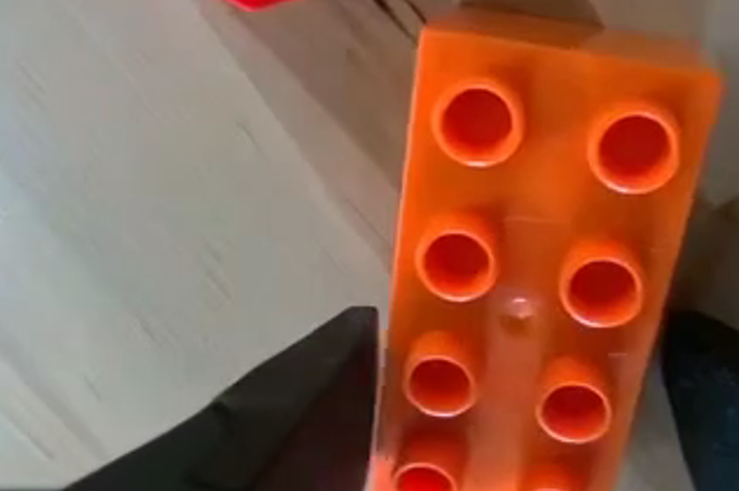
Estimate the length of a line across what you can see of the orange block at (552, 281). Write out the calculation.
Physical size ≈ 3.2 cm
Endpoints: (395, 256), (663, 299)
Size in the image = √((663 − 395)² + (299 − 256)²) = 271 px
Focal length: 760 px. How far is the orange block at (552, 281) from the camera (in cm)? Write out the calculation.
Distance from the camera = focal length × physical size ÷ size in the image = 760 × 3.2 ÷ 271 = 9.0 cm
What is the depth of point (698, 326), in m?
0.099
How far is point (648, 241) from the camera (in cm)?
8.7
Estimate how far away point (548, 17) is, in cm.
9.7
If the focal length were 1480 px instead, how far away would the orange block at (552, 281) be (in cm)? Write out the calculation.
Distance from the camera = focal length × physical size ÷ size in the image = 1480 × 3.2 ÷ 271 = 17.5 cm
